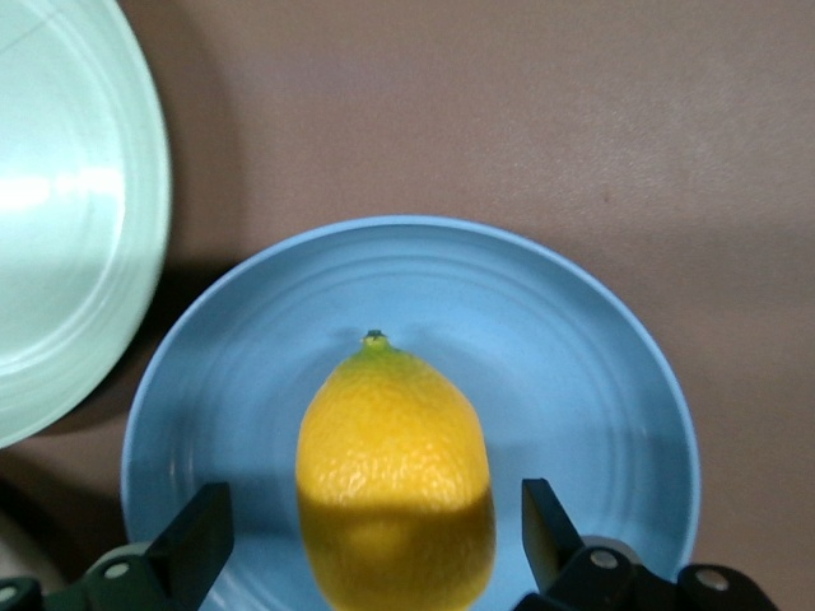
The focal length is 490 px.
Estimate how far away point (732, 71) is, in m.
0.168
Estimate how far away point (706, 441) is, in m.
0.189
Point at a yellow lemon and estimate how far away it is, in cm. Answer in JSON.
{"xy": [392, 477], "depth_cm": 12.8}
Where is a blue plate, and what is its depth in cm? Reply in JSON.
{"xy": [573, 382], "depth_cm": 17.5}
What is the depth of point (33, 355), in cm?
18.1
